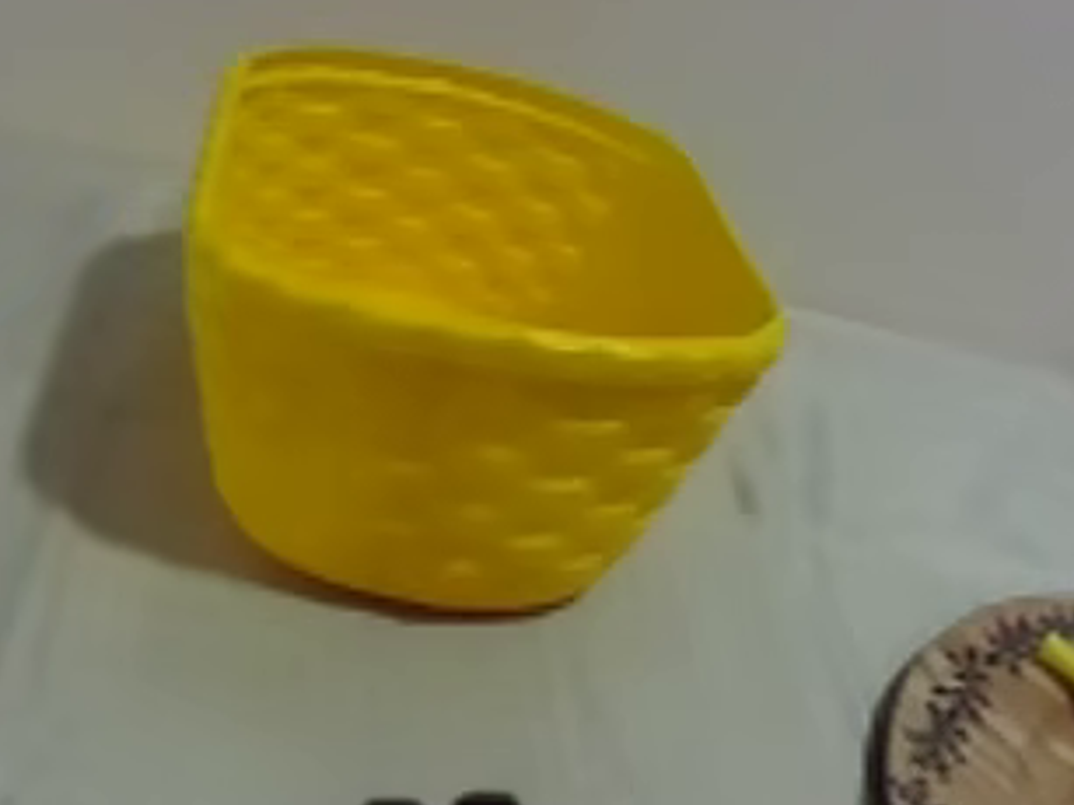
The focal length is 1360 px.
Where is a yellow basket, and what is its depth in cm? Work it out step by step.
Location: (540, 425)
Edge pixels: (191, 280), (738, 402)
Span in pixels = √((738 − 191)² + (402 − 280)²) = 560 px
Physical span ≈ 16.9 cm
Distance from the camera = focal length × physical span / span in pixels = 1360 × 16.9 / 560 = 41.0 cm
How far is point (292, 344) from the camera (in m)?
0.373
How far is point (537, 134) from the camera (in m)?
0.557
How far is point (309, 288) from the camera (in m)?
0.361
